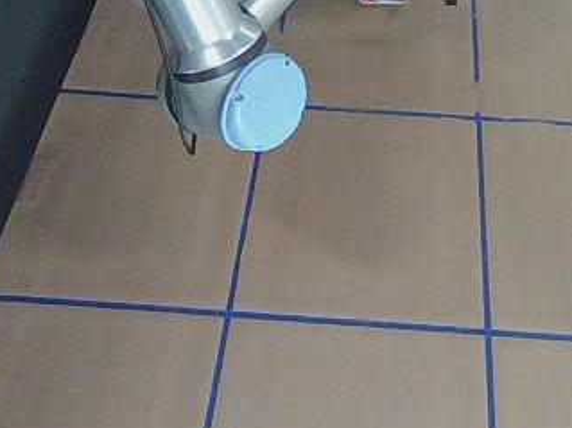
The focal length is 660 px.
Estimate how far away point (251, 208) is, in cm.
112.9
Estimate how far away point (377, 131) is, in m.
1.221
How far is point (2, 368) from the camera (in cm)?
97.9
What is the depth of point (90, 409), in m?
0.944
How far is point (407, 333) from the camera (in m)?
1.005
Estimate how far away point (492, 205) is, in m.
1.134
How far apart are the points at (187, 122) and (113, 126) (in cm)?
47.6
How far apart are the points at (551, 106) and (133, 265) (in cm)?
80.1
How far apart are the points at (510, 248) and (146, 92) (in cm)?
73.3
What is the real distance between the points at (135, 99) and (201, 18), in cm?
61.0
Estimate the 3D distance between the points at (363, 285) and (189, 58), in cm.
49.6
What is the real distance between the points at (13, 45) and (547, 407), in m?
1.122
